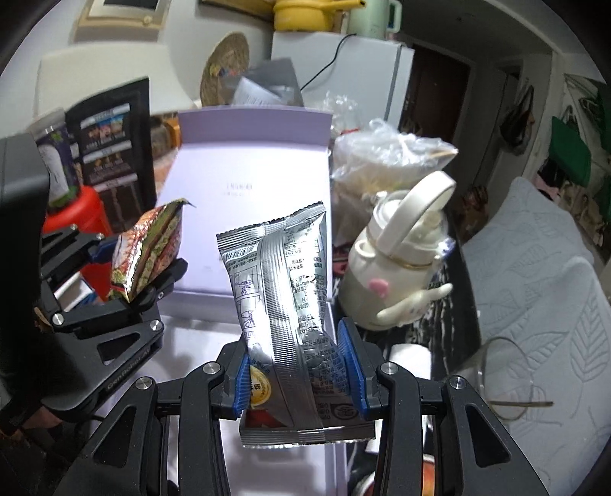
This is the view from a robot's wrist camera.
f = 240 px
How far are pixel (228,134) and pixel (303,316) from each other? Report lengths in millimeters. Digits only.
305
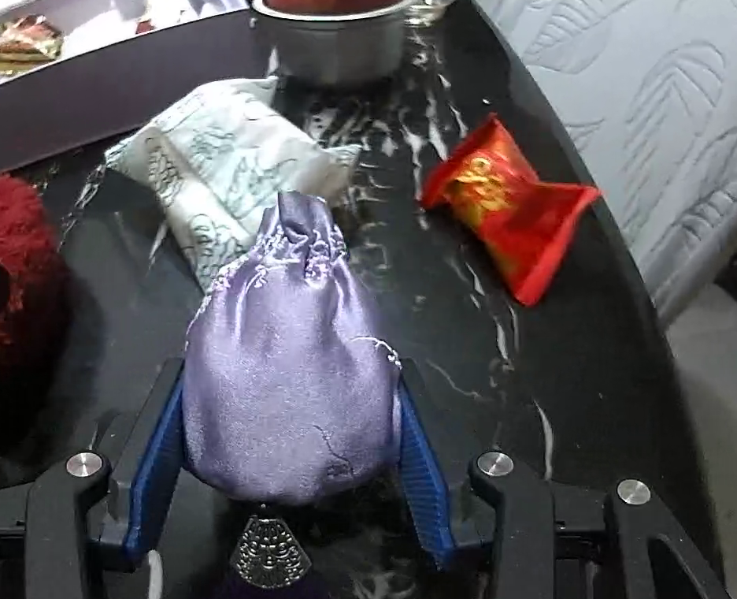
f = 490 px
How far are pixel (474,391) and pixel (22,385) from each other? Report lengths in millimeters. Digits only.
170
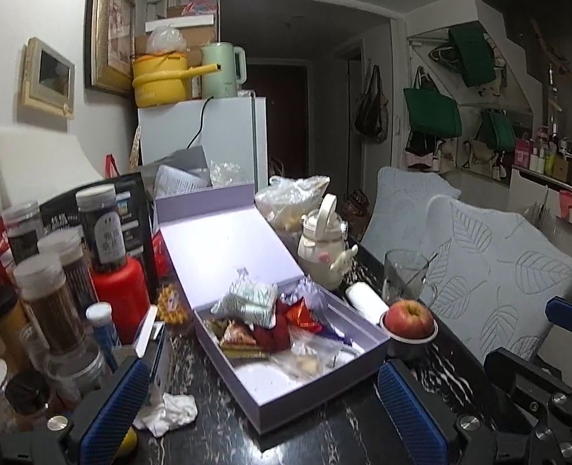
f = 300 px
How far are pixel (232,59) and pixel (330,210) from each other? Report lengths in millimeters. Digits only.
913
